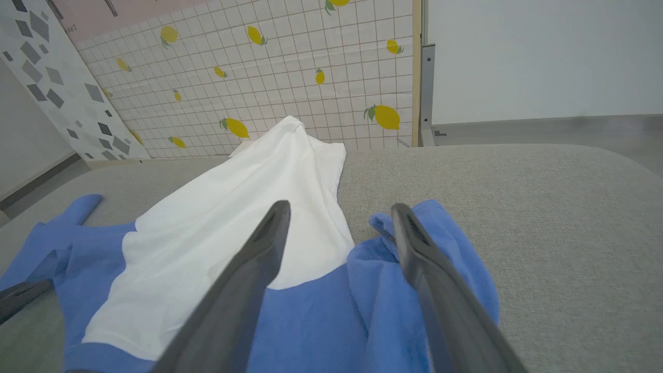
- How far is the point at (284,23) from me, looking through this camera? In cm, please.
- It's 76.0 centimetres away.
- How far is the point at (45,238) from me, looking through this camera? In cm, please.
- It's 34.0 centimetres away.
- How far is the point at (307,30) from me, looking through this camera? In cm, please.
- It's 75.6 centimetres away.
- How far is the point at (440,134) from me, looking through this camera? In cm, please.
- It's 107.9 centimetres away.
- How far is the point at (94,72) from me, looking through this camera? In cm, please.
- It's 101.5 centimetres away.
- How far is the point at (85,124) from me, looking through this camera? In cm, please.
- It's 122.3 centimetres away.
